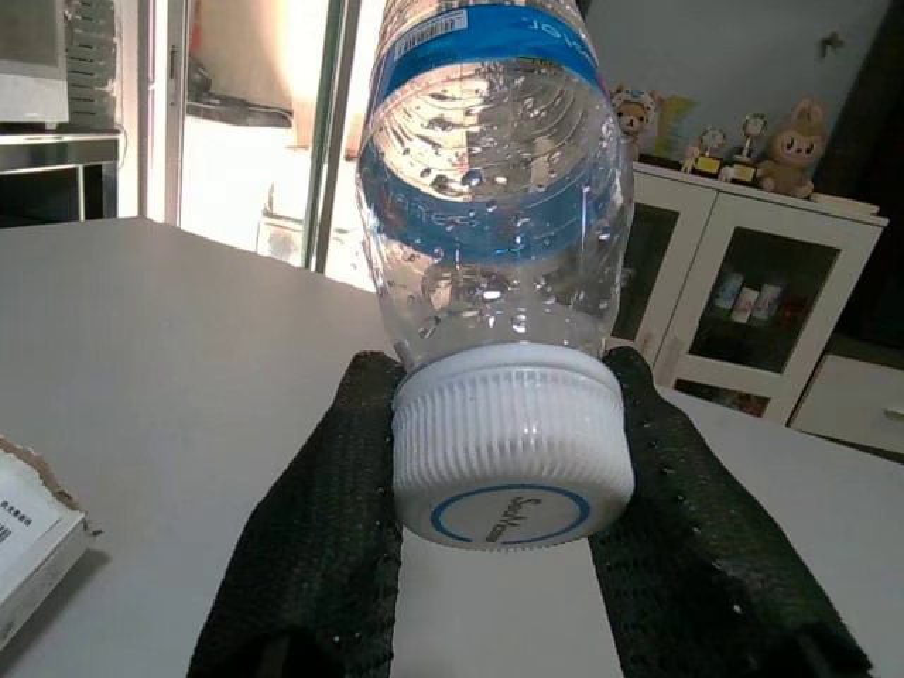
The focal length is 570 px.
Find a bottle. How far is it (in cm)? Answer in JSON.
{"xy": [497, 194], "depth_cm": 9.3}
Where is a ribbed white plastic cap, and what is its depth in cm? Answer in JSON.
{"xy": [513, 459], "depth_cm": 6.2}
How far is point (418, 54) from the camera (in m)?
0.100
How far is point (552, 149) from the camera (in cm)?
9.6
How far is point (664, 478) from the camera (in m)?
0.065
